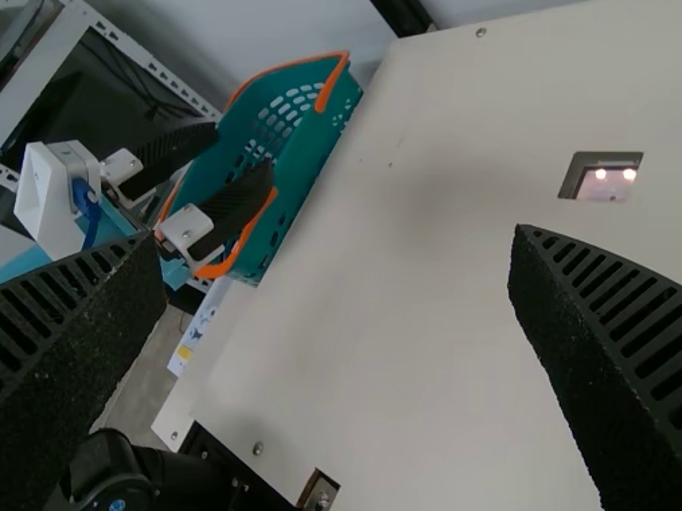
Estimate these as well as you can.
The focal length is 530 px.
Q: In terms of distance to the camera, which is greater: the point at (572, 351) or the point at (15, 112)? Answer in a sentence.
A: Between the point at (572, 351) and the point at (15, 112), the object deeper in the scene is the point at (15, 112).
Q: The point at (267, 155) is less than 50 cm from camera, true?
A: No
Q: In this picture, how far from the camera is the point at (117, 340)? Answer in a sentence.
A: The camera depth at the point at (117, 340) is 10.2 cm.
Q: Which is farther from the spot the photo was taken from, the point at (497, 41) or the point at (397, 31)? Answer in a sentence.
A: Looking at the point at (497, 41) and the point at (397, 31), the one further back is the point at (397, 31).
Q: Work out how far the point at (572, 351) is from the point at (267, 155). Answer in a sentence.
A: Between the point at (572, 351) and the point at (267, 155), the distance is 91.7 cm.
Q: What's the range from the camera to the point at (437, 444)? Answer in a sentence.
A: The depth of the point at (437, 444) is 43.2 cm.
